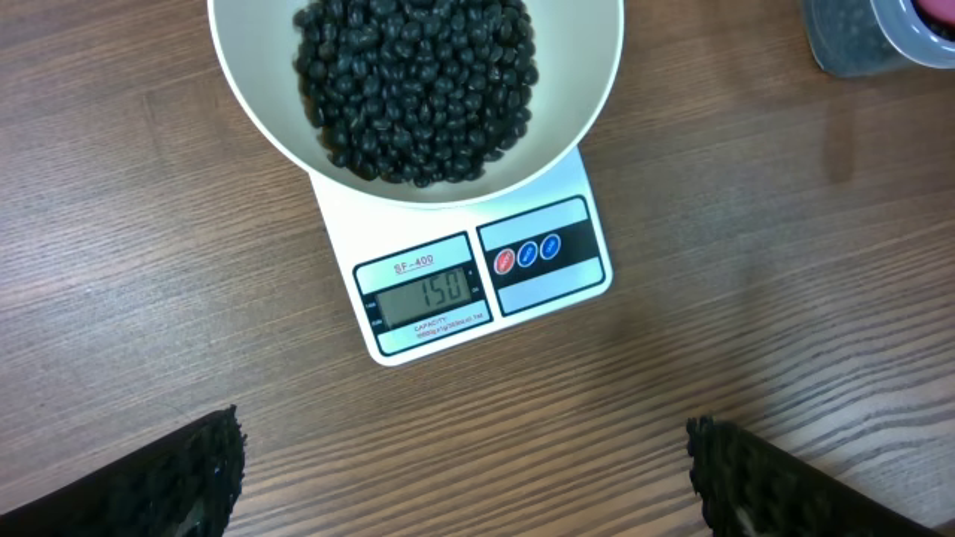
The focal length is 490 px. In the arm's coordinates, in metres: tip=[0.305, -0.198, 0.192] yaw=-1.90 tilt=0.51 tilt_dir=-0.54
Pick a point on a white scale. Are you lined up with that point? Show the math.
White scale: pixel (458, 270)
Spot straight below the gripper: (440, 339)
Offset right in the picture ≈ 0.010 m
Offset up in the picture ≈ 0.041 m
Picture right, in the arm's axes = (cos(yaw), sin(yaw)) = (cos(-1.90), sin(-1.90)) = (-0.323, -0.946)
Picture up, in the arm's axes = (-sin(yaw), cos(yaw)) = (0.946, -0.323)
Move = offset right · picture right + offset up · picture up = 0.010 · (-0.323, -0.946) + 0.041 · (0.946, -0.323) = (0.036, -0.023) m
Target = tip + move = (0.305, -0.198) + (0.036, -0.023) = (0.341, -0.221) m
Distance to move = √(0.036² + (-0.023)²) = 0.043 m
Lined up (within 0.02 m)? 0.043 ≥ 0.02, so no
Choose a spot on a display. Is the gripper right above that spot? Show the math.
Display: pixel (426, 297)
Spot straight below the gripper: (440, 339)
Offset right in the picture ≈ -0.008 m
Offset up in the picture ≈ 0.025 m
Picture right, in the arm's axes = (cos(yaw), sin(yaw)) = (cos(-1.90), sin(-1.90)) = (-0.323, -0.946)
Picture up, in the arm's axes = (-sin(yaw), cos(yaw)) = (0.946, -0.323)
Move = offset right · picture right + offset up · picture up = -0.008 · (-0.323, -0.946) + 0.025 · (0.946, -0.323) = (0.026, -0.001) m
Target = tip + move = (0.305, -0.198) + (0.026, -0.001) = (0.331, -0.199) m
Distance to move = √(0.026² + (-0.001)²) = 0.026 m
Lined up (within 0.02 m)? 0.026 ≥ 0.02, so no
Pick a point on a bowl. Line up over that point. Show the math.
Bowl: pixel (578, 27)
Spot straight below the gripper: (440, 339)
Offset right in the picture ≈ 0.064 m
Offset up in the picture ≈ 0.157 m
Picture right, in the arm's axes = (cos(yaw), sin(yaw)) = (cos(-1.90), sin(-1.90)) = (-0.323, -0.946)
Picture up, in the arm's axes = (-sin(yaw), cos(yaw)) = (0.946, -0.323)
Move = offset right · picture right + offset up · picture up = 0.064 · (-0.323, -0.946) + 0.157 · (0.946, -0.323) = (0.128, -0.111) m
Target = tip + move = (0.305, -0.198) + (0.128, -0.111) = (0.433, -0.309) m
Distance to move = √(0.128² + (-0.111)²) = 0.169 m
Already lined up (within 0.02 m)? 0.169 ≥ 0.02, so no
